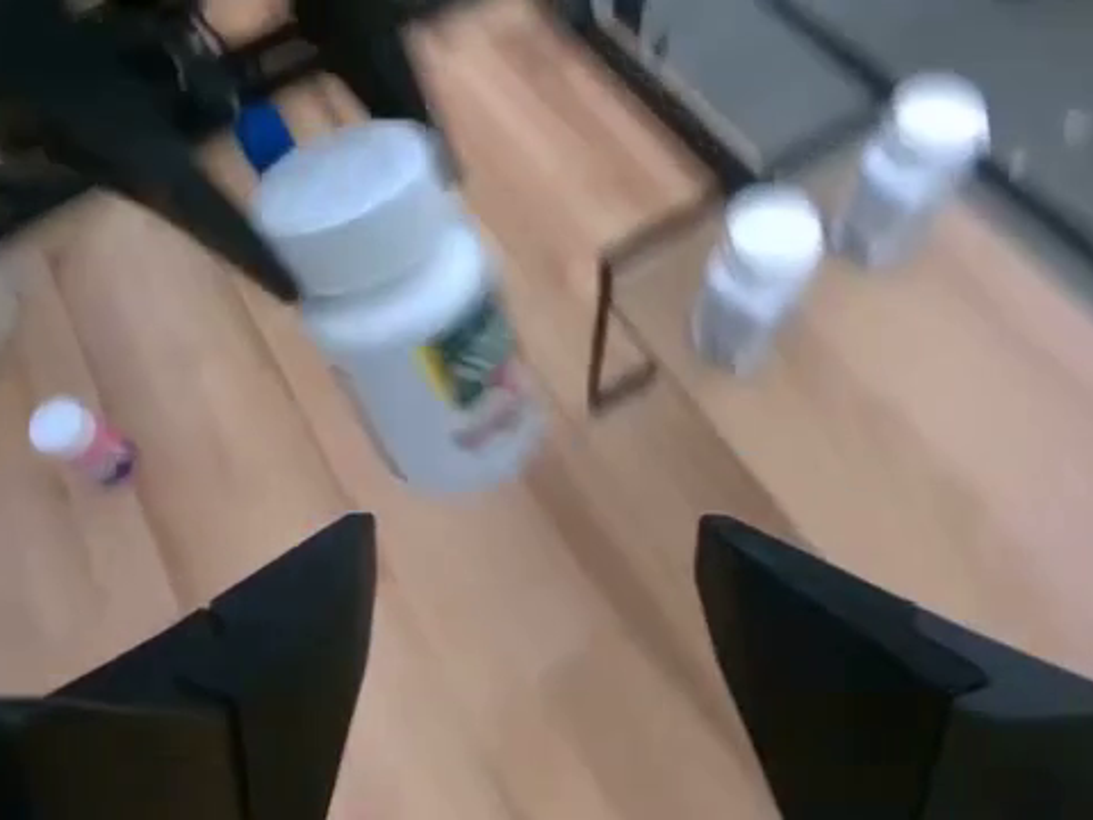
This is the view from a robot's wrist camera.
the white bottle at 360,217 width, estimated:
4 cm.
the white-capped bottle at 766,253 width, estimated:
4 cm.
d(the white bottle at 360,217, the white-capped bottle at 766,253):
22 cm.
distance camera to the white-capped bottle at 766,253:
31 cm.
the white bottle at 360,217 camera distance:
15 cm.
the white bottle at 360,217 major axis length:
9 cm.
